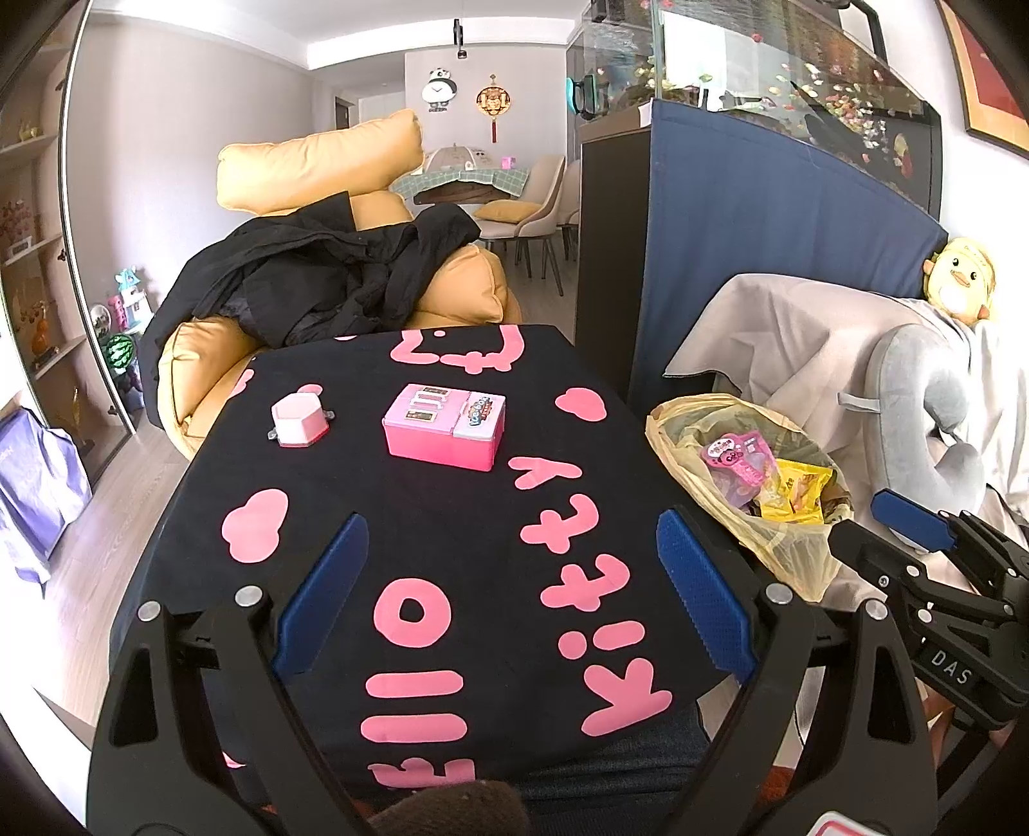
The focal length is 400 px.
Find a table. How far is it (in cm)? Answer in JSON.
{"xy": [211, 579], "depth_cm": 23.9}
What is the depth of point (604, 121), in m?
0.620
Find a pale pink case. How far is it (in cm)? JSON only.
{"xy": [298, 422], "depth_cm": 38.0}
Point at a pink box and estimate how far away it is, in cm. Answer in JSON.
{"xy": [443, 428], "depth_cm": 36.2}
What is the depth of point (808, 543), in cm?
28.1
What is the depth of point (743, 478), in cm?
34.8
